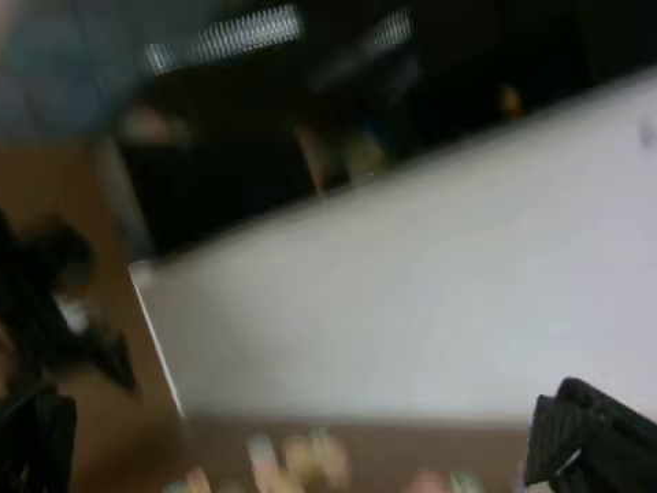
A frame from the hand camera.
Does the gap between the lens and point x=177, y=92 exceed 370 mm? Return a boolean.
True
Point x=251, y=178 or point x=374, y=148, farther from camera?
Point x=251, y=178.
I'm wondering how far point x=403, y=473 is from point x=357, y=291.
281 mm.
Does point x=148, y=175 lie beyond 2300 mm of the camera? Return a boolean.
False
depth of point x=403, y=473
614 mm.
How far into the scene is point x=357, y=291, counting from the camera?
763 mm.
